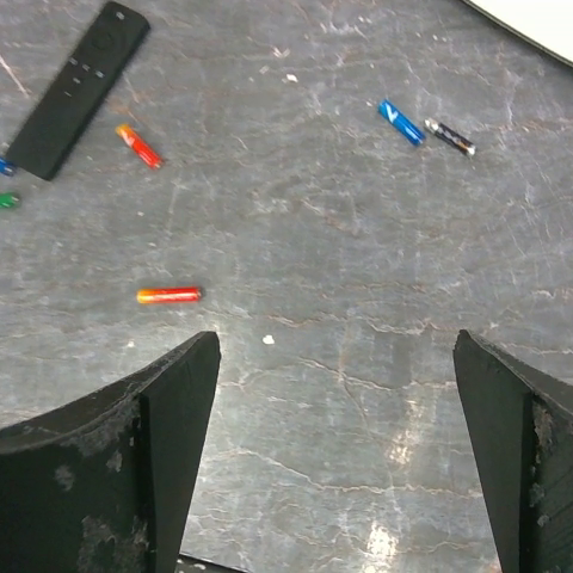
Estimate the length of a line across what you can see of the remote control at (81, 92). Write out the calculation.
Physical span ~ 4.3 cm
Endpoints: (56, 76), (101, 105)
Span in pixels = sqrt((101 - 56)**2 + (105 - 76)**2) = 54 px
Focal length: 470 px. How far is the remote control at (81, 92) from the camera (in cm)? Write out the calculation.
Distance from the camera = focal length * physical span / span in pixels = 470 * 4.3 / 54 = 37.4 cm
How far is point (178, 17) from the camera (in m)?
0.38
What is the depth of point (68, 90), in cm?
35.5
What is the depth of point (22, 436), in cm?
7.5
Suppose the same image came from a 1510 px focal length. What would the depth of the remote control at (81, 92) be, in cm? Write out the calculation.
Distance from the camera = focal length * physical span / span in pixels = 1510 * 4.3 / 54 = 120.2 cm
